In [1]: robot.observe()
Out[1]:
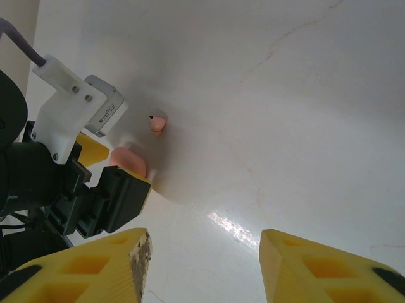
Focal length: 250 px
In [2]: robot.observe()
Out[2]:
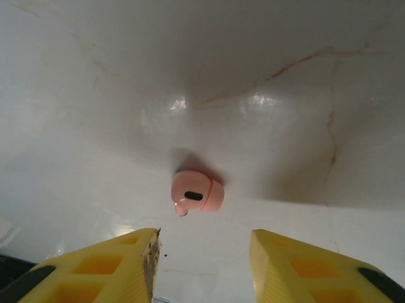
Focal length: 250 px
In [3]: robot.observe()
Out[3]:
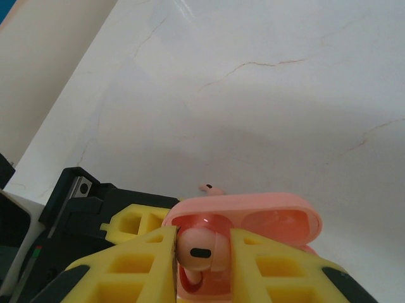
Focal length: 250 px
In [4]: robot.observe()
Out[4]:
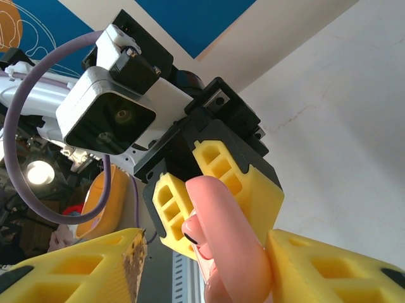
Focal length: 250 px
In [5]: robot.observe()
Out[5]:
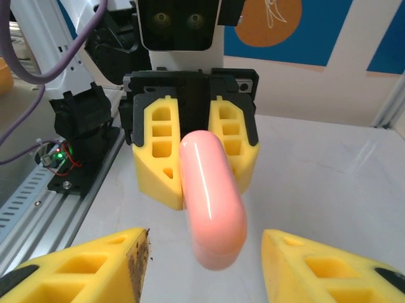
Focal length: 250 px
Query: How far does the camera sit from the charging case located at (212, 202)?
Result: 3.7 inches
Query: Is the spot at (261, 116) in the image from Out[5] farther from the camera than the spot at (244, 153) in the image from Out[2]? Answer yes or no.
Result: yes
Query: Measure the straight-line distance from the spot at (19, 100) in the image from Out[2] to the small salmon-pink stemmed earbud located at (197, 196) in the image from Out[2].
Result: 3.5 inches
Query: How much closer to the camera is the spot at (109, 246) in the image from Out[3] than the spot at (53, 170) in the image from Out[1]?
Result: 3.4 inches
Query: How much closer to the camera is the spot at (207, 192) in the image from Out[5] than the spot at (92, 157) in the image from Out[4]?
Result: 46.9 inches
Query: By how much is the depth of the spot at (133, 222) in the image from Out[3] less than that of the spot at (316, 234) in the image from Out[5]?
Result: 11.2 inches
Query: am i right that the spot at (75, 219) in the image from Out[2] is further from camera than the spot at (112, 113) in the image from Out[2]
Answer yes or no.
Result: yes
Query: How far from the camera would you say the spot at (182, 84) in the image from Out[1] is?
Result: 10.5 inches
